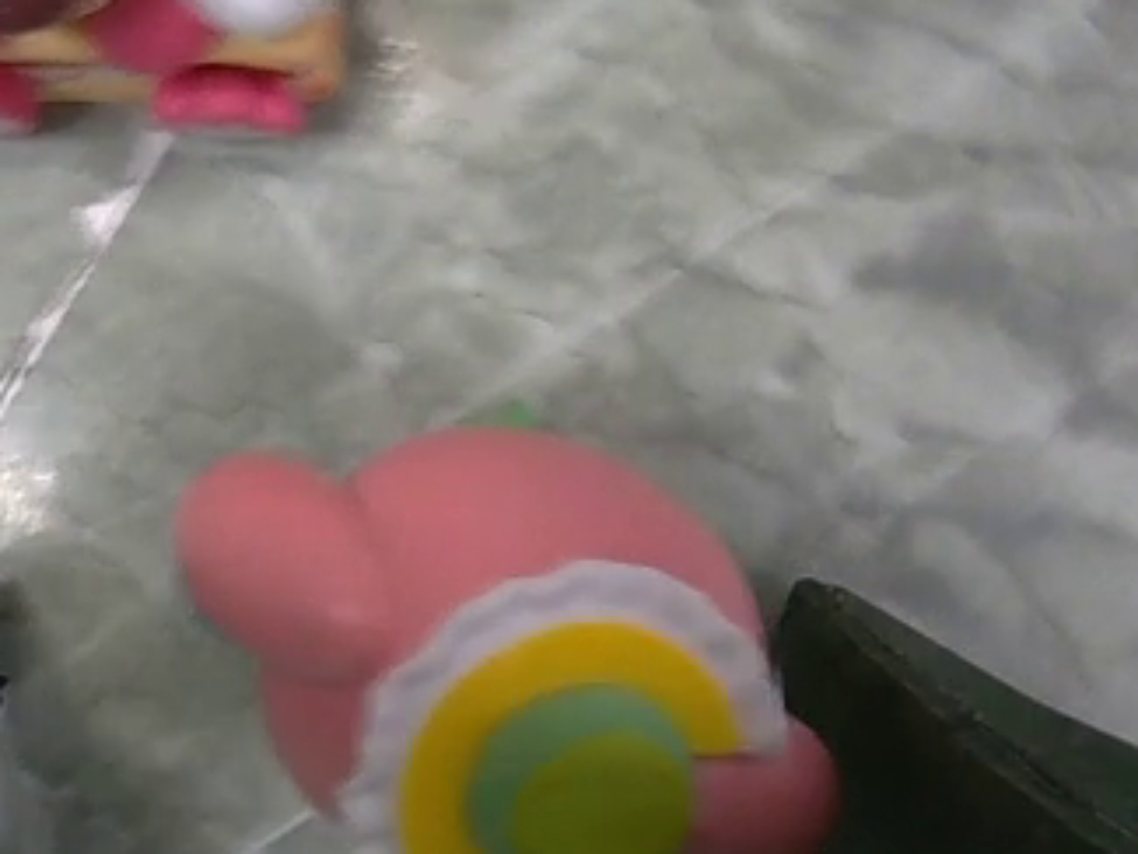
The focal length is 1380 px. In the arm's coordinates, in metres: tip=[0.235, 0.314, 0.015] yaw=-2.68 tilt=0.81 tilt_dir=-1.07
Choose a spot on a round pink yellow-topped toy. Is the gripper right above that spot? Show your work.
Round pink yellow-topped toy: at (502, 645)
Spot straight below the gripper: (384, 617)
Gap right in the picture ~ 0.012 m
Gap up in the picture ~ 0.009 m, ignoring height (the point only appears below the landing spot because of the viewpoint)
Picture right, in the arm's axes = (cos(yaw), sin(yaw)) = (cos(-2.68), sin(-2.68)) = (-0.895, -0.445)
Picture up, in the arm's axes = (-sin(yaw), cos(yaw)) = (0.445, -0.895)
Move = gap right * picture right + gap up * picture up = 0.012 * (-0.895, -0.445) + 0.009 * (0.445, -0.895) = (-0.007, -0.013) m
Goal = tip + move = (0.235, 0.314) + (-0.007, -0.013) = (0.228, 0.301) m
Length of the move = sqrt((-0.007)**2 + (-0.013)**2) = 0.015 m
Lined up (within 0.02 m)? 0.015 < 0.02, so yes
